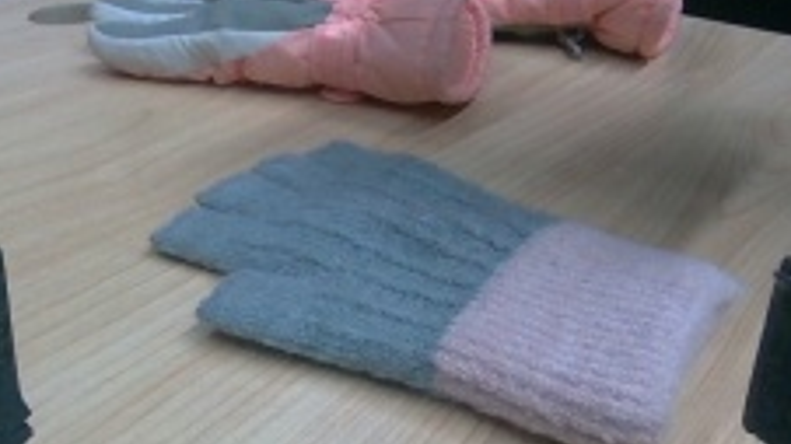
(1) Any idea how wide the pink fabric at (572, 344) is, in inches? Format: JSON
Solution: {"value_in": 2.0}
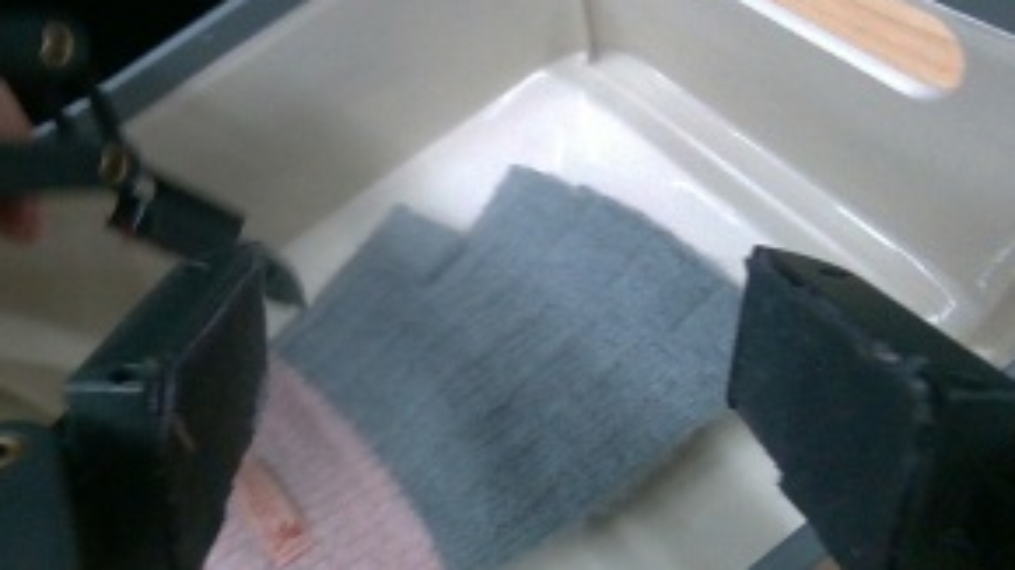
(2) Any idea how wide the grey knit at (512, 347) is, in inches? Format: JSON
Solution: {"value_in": 3.8}
